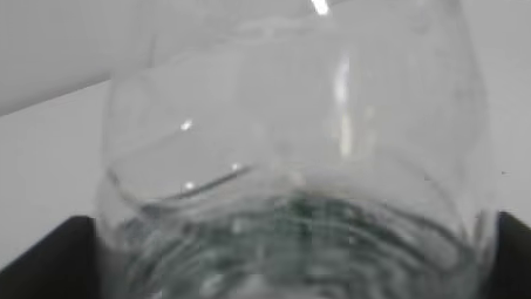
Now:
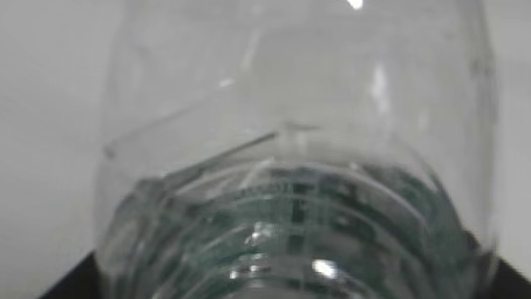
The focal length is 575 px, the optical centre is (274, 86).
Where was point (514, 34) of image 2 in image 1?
out of view
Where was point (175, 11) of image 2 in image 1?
[440, 87]
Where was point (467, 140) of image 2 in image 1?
out of view
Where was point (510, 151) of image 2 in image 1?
out of view
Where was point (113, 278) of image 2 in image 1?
on the gripper
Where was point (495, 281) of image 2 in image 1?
on the gripper
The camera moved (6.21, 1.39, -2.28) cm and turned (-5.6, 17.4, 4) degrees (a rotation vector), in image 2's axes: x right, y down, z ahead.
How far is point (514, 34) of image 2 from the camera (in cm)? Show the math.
Same point in image 1: out of view, so can't triangulate
Estimated depth ≈ 47.4 cm
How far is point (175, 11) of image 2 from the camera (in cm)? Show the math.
Same point in image 1: (440, 87)
Lens distortion: small
With the camera's turn undone = (440, 87) rotated by (5.6, -17.4, -4) degrees = (259, 26)
Shift in x = 259 − 175 = 84 px
Pixels from centre = 259 − 274 = -15 px
Depth = (focal length × move right − pixels from centre × move ahead) / shift = (575 × 6.21 − (-15) × (-2.28)) / 84 = (3570.75 − 34.2) / 84 = 3536.55 / 84 = 42.1 cm
